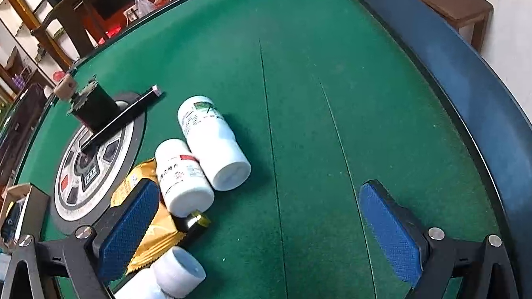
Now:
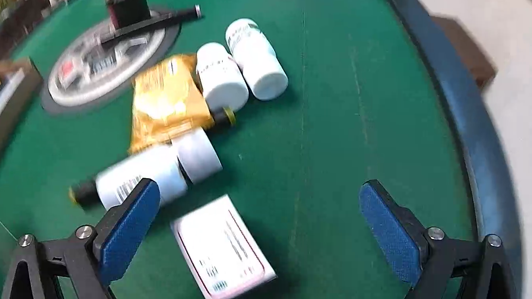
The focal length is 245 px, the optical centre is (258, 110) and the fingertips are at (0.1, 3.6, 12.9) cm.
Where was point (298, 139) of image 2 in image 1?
[277, 218]
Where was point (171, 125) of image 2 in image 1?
[149, 246]
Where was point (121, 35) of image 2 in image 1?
[95, 140]
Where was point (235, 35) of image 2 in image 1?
[185, 121]
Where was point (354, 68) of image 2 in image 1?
[328, 106]
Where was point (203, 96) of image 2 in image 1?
[167, 208]
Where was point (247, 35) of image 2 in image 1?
[193, 122]
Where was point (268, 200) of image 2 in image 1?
[259, 297]
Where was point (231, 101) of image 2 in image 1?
[197, 204]
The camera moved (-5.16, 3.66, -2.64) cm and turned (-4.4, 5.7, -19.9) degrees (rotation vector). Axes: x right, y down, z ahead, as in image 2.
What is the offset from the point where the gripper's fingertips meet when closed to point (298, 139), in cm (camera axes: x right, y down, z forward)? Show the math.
Match in image 1: (277, 218)
Lens distortion: small
With the camera's turn undone = (277, 218) rotated by (4.4, -5.7, 19.9) degrees = (219, 193)
Disparity in x = 219 − 298 = -79 px
Pixels from centre = 219 − 258 = -39 px
Depth = (focal length × move right − pixels from centre × move ahead) ÷ disparity = (245 × (-5.16) − (-39) × (-2.64)) ÷ (-79) = (-1264.2 − 102.96) ÷ (-79) = -1367.16 ÷ (-79) = 17.3 cm
Right of the camera = (x − centre x) × depth ÷ focal length = (298 − 258) × 17.3 ÷ 245 = 2.8 cm
Down from the camera = (y − centre y) × depth ÷ focal length = (139 − 110) × 17.3 ÷ 245 = 2.0 cm
Offset = (right, down, depth) − fingertips = (2.8, 2.0, 17.3) − (0.1, 3.6, 12.9) = (2.7, -1.6, 4.4) cm
Between the fingers? no
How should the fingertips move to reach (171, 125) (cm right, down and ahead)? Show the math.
Match in image 1: (149, 246)
Lens distortion: too large to triangulate
Depth ≈ 15.2 cm
Right of the camera ≈ -5.7 cm
Down from the camera ≈ 1.0 cm
Offset = (right, down, depth) − fingertips = (-5.7, 1.0, 15.2) − (0.1, 3.6, 12.9) = (-5.8, -2.6, 2.3) cm
Between the fingers? no
